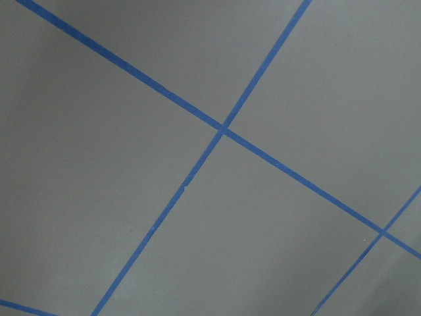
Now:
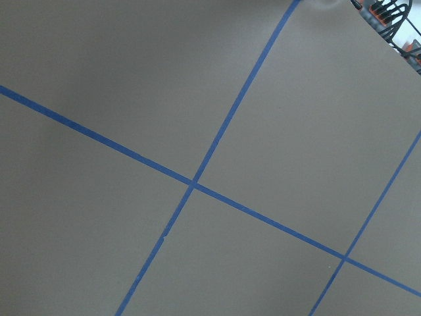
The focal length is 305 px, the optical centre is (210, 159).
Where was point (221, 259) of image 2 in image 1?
[245, 218]
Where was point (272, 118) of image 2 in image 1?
[325, 58]
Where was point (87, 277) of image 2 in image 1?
[97, 221]
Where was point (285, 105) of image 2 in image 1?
[343, 42]
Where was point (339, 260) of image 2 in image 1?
[376, 234]
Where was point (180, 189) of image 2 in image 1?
[208, 133]
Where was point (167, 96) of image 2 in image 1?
[202, 16]
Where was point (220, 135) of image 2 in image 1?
[260, 73]
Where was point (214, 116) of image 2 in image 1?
[256, 47]
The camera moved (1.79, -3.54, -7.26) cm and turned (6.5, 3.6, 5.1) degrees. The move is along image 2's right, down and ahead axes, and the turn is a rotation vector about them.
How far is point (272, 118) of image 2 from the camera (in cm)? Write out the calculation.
In image 1: (325, 58)
Lens distortion: small
With the camera's turn undone = (325, 58) rotated by (-6.5, -3.6, -5.1) degrees = (293, 88)
Shift in y = 88 - 118 = -30 px
Pixels from centre = 88 - 159 = -71 px
Depth = (focal length * move down - pixels from centre * move ahead) / shift = (305 * (-3.54) - (-71) * (-7.26)) / (-30) = (-1079.7 - 515.46) / (-30) = -1595.16 / (-30) = 53.2 cm
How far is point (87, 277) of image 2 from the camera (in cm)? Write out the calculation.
In image 1: (97, 221)
Lens distortion: small
With the camera's turn undone = (97, 221) rotated by (-6.5, -3.6, -5.1) degrees = (78, 272)
Shift in x = 78 - 87 = -9 px, too small to triangulate
Depth: about 49.3 cm
